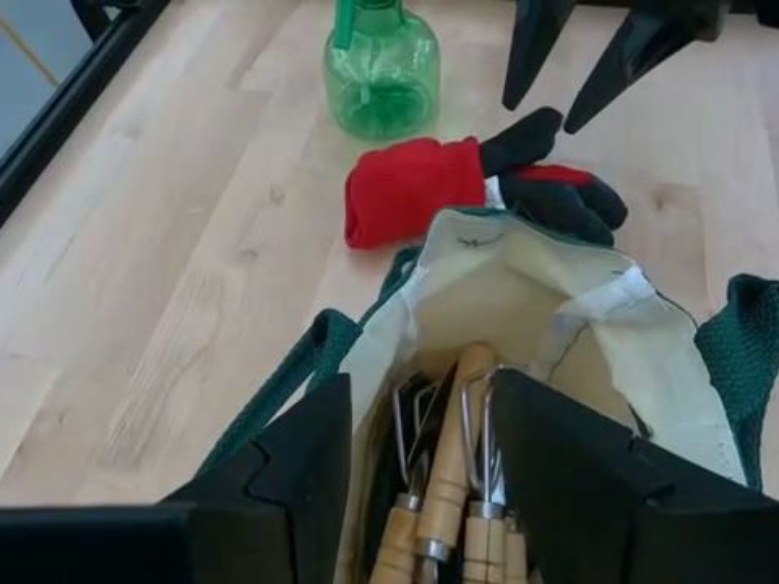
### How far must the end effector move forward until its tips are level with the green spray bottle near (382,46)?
The green spray bottle near (382,46) is 30.3 cm ahead.

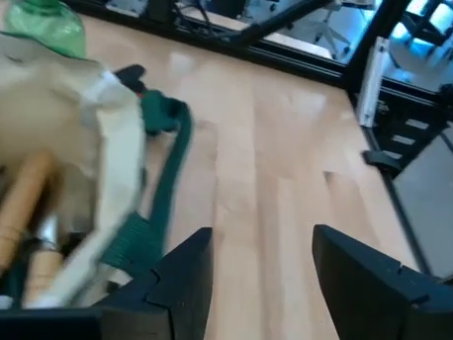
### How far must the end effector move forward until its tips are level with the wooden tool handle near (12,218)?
The wooden tool handle near (12,218) is 7.2 cm ahead.

